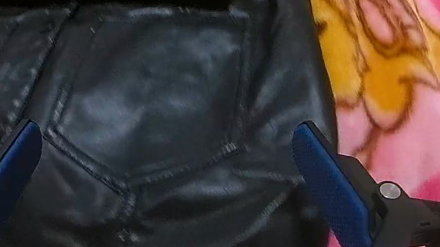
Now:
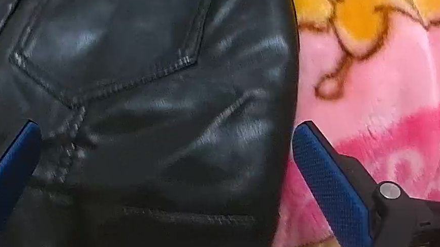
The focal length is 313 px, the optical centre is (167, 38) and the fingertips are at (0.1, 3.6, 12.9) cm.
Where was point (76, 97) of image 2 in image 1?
[123, 182]
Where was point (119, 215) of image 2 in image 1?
out of view
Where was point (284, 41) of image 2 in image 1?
[325, 125]
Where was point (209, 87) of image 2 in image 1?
[258, 175]
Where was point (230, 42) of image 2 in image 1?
[276, 128]
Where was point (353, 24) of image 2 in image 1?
[379, 95]
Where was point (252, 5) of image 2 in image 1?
[294, 88]
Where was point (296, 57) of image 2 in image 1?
[336, 139]
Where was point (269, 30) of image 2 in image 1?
[311, 115]
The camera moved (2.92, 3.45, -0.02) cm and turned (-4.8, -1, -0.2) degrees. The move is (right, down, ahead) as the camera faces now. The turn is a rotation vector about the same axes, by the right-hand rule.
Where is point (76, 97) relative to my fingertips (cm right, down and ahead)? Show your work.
In image 1: (123, 182)
Lens distortion: large, but it has little effect on this depth
Without the rotation = (123, 182) rotated by (4.8, 1, 0.2) degrees = (130, 151)
Shift in x = 130 - 76 = 54 px
Pixels from centre = 130 - 167 = -37 px
Depth = (focal length × move right - pixels from centre × move ahead) / shift = (313 × 2.92 - (-37) × (-0.02)) / 54 = (913.96 - 0.74) / 54 = 913.22 / 54 = 16.9 cm
Right of the camera ≈ -5.1 cm
Down from the camera ≈ 3.3 cm
Offset = (right, down, depth) - fingertips = (-5.1, 3.3, 16.9) - (0.1, 3.6, 12.9) = (-5.2, -0.3, 4.0) cm
Is that point where the fingertips would close? no
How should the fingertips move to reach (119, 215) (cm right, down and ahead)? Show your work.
In image 1: out of view, so can't triangulate
Depth by eye ≈ 12.3 cm
Right of the camera ≈ -2.1 cm
Down from the camera ≈ 8.0 cm
Offset = (right, down, depth) - fingertips = (-2.1, 8.0, 12.3) - (0.1, 3.6, 12.9) = (-2.2, 4.4, -0.6) cm
Is that point where the fingertips would close? no
